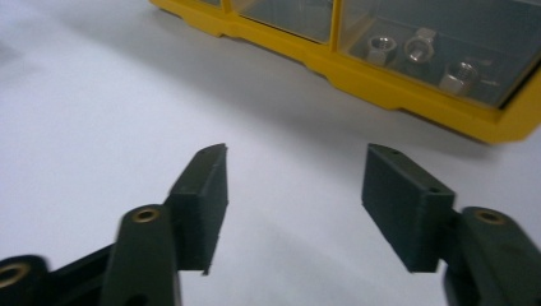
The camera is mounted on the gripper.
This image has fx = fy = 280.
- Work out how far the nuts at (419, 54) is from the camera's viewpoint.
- 17.5 cm
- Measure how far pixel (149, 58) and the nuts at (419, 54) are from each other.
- 24.4 cm
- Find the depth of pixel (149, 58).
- 28.1 cm
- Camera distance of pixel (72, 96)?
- 25.7 cm
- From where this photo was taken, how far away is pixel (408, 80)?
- 19.1 cm
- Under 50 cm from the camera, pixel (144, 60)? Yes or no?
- yes
